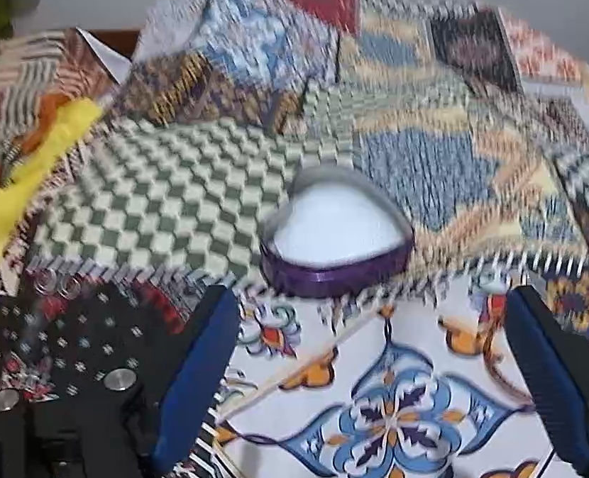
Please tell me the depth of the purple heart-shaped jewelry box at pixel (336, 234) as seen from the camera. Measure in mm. Close to 293 millimetres.
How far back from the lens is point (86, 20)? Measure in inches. About 52.8 inches from the camera.
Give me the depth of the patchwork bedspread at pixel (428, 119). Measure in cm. That's 42.3 centimetres.
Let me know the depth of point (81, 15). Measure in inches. 52.2 inches from the camera.
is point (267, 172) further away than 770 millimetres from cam No.
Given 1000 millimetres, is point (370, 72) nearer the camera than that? Yes.
